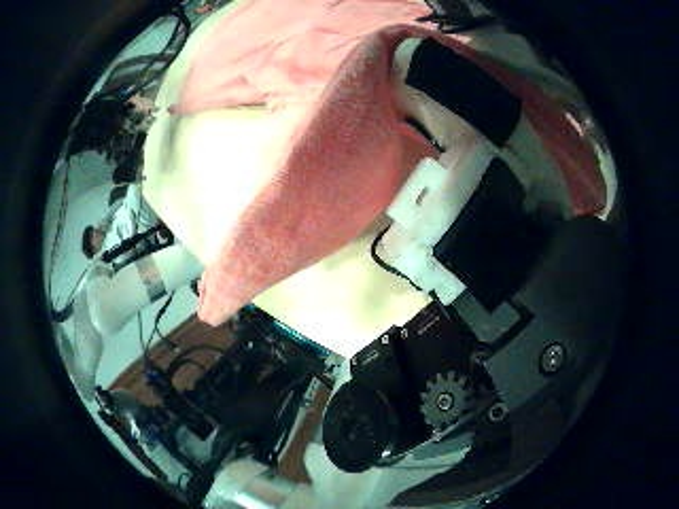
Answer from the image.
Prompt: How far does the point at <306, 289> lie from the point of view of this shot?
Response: ~17.8 cm

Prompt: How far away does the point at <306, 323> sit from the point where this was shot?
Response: ~20.1 cm

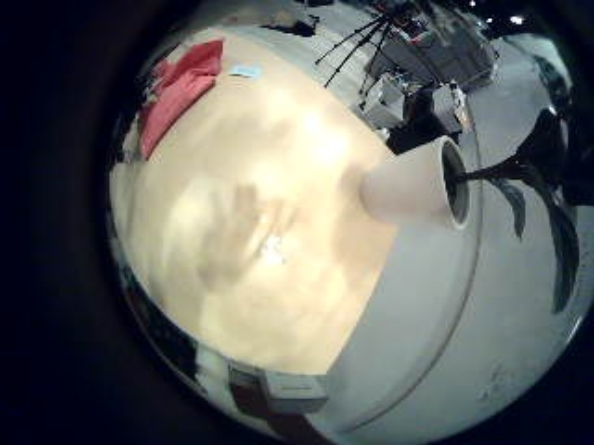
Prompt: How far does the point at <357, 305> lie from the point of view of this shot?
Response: ~31.8 cm

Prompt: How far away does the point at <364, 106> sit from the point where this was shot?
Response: ~112.7 cm

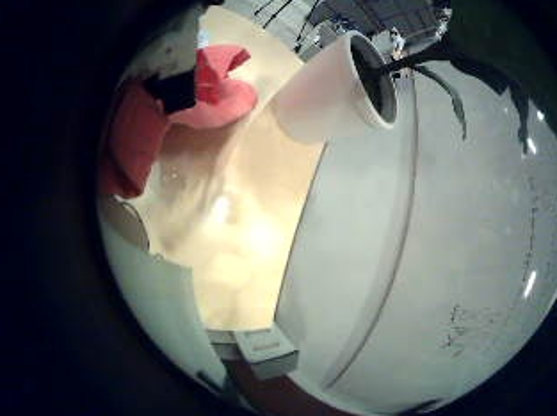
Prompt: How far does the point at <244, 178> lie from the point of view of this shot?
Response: ~27.8 cm

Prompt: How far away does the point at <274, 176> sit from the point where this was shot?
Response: ~30.2 cm

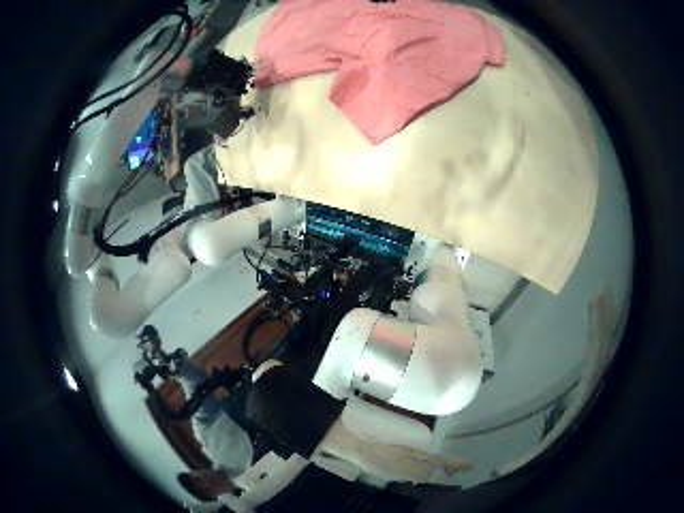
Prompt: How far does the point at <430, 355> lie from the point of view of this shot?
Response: ~11.7 cm

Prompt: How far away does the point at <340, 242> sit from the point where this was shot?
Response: ~48.8 cm

